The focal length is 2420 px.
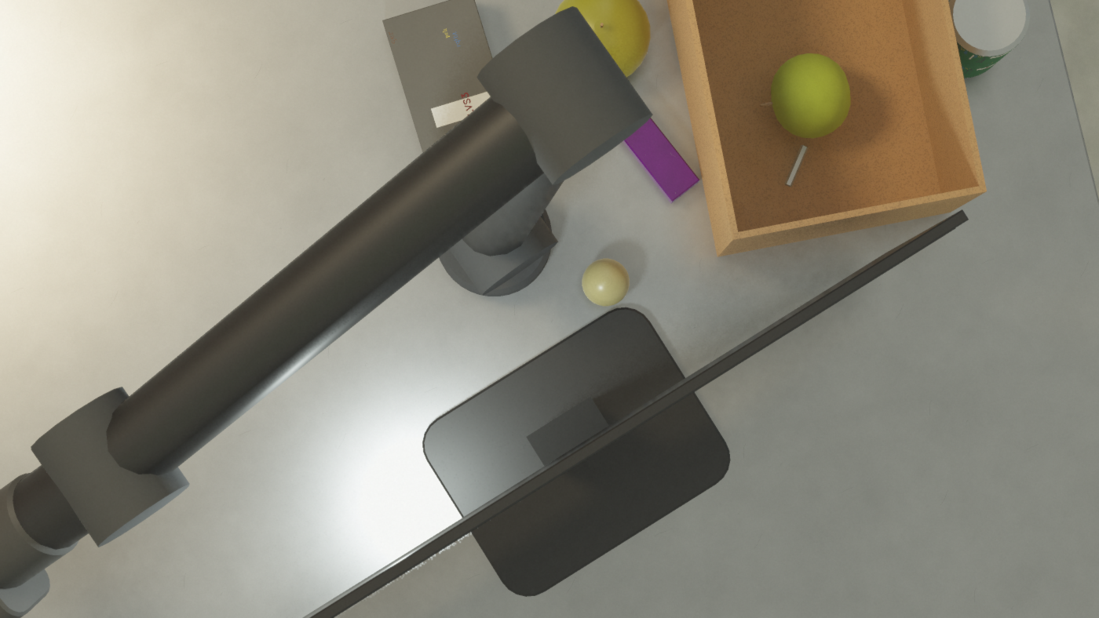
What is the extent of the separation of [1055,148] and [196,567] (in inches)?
31.61

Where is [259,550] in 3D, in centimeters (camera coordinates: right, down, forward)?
(-24.2, 20.2, 202.4)

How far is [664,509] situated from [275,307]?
0.575 m

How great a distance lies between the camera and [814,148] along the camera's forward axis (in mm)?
2040

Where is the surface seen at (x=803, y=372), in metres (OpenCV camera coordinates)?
(0.213, 0.054, 2.032)

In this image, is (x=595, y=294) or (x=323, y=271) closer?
(x=323, y=271)

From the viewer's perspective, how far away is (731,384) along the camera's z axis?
203.2cm

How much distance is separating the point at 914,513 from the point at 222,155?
655mm

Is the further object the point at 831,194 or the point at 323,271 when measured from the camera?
the point at 831,194

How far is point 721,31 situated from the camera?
2045 millimetres

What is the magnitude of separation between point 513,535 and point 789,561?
23.1 centimetres

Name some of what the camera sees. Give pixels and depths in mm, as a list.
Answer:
- box (439, 64): 2003 mm
- monitor (607, 481): 2017 mm

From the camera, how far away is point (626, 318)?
2025mm

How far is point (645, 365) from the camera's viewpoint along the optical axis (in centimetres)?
202.3

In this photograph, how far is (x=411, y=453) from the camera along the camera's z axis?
2028mm

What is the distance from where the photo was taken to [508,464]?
201.8 centimetres

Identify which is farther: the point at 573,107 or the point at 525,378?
the point at 525,378

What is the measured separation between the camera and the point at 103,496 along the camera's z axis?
159.5cm
